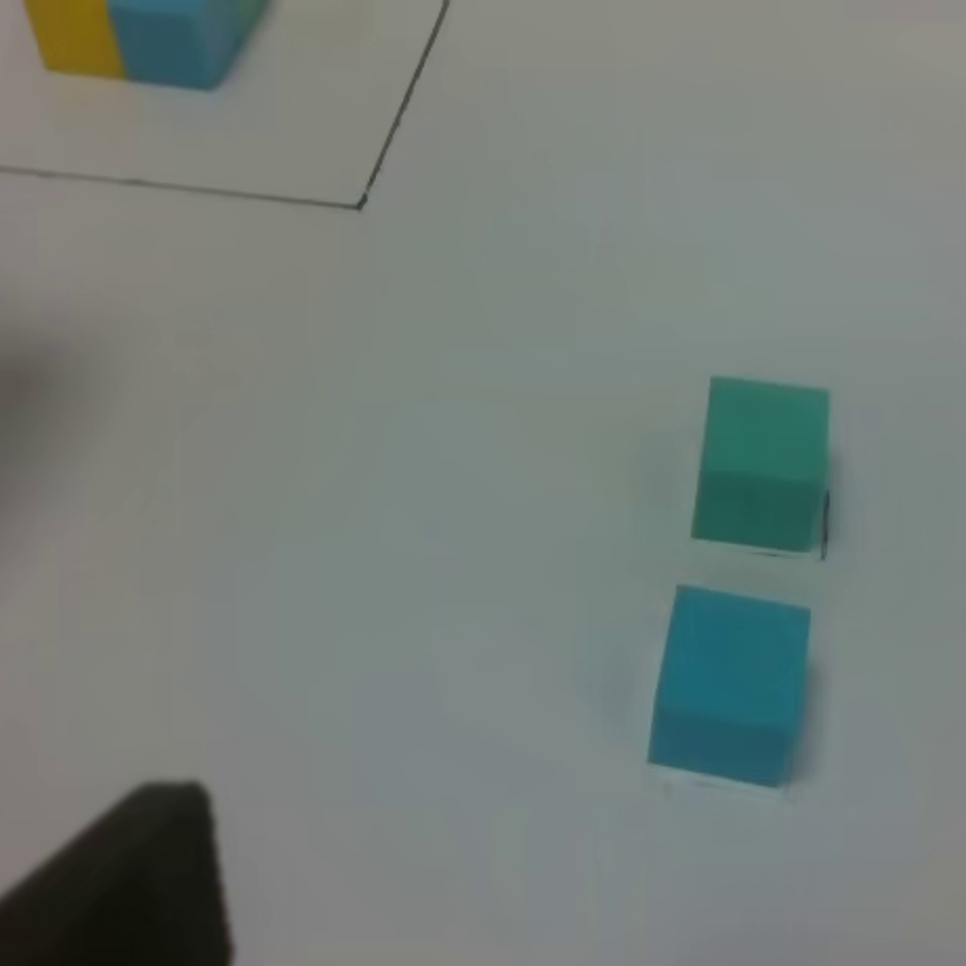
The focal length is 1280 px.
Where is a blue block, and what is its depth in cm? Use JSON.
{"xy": [729, 683], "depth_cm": 35.9}
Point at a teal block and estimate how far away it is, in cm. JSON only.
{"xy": [761, 463], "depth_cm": 40.8}
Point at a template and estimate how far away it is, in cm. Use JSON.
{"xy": [135, 32], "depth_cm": 56.8}
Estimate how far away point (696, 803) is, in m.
0.374
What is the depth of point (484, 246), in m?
0.524
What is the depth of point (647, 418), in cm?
46.8
